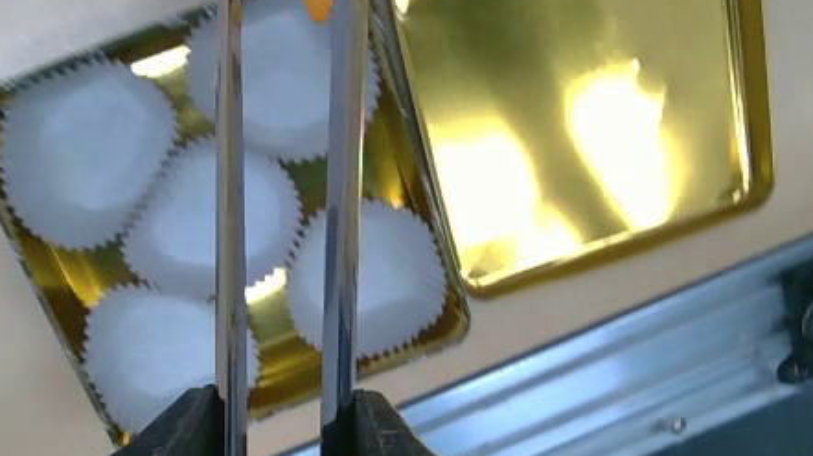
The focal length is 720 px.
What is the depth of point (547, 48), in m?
0.345
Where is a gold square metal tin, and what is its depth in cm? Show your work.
Location: (580, 28)
Endpoints: (420, 124), (762, 25)
Apparent span = √((762 - 420)² + (124 - 25)²) = 356 px
Actual span ≈ 17.8 cm
Distance = focal length · actual span / apparent span = 720 · 17.8 / 356 = 36.0 cm
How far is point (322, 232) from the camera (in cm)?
32.3
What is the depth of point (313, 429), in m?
0.390
